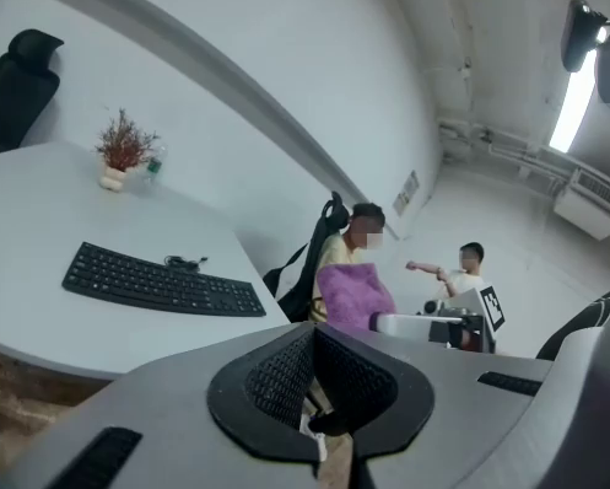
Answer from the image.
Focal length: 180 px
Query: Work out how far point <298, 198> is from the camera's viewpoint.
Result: 1.496 metres
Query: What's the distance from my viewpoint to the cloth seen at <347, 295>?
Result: 0.181 metres
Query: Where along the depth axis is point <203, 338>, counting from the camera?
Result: 0.324 metres
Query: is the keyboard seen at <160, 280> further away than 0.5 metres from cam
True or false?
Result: false
